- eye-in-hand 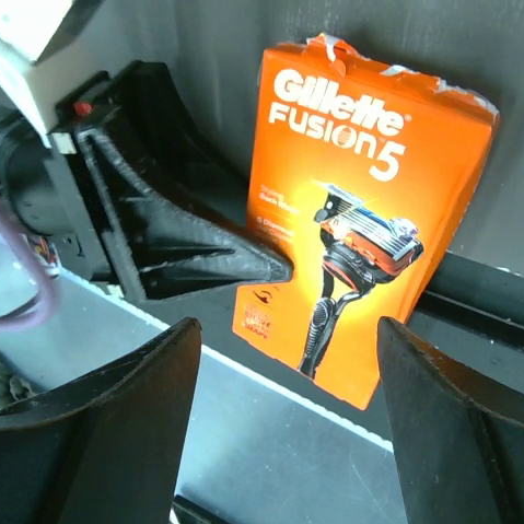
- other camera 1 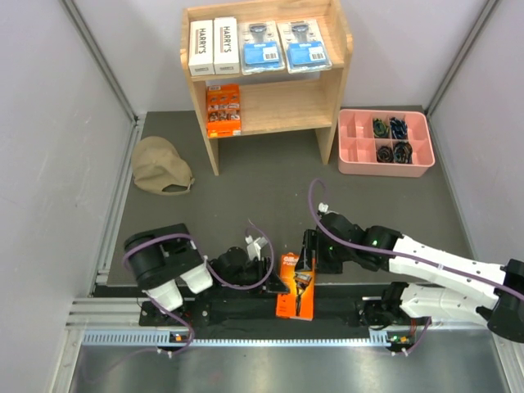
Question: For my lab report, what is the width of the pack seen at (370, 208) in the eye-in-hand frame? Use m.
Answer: 0.100 m.

